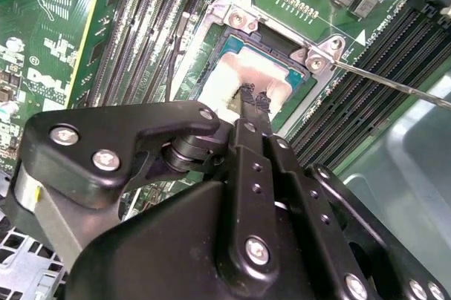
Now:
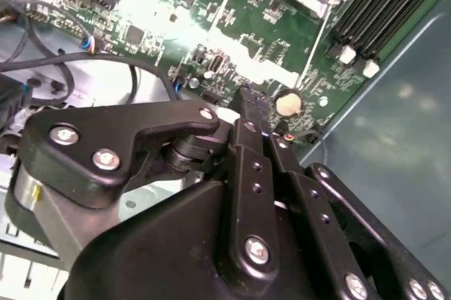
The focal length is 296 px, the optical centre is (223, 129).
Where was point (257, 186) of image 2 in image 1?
on the gripper
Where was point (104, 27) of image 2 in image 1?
hidden
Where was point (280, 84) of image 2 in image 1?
hidden
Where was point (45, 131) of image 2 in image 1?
on the gripper
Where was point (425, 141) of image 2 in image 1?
out of view
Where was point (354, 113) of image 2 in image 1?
hidden
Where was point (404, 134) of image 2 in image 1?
hidden
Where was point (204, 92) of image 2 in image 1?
hidden
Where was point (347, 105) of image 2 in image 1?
hidden
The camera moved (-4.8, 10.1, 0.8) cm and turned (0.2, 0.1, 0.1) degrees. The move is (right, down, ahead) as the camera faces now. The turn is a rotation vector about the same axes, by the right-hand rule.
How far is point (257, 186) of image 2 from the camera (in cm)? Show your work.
Same point in image 1: it moves with the camera, so can't triangulate
Depth by eye ≈ 8.4 cm
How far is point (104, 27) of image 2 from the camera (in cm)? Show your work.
Same point in image 1: hidden, so can't triangulate
Depth by eye ≈ 20.2 cm
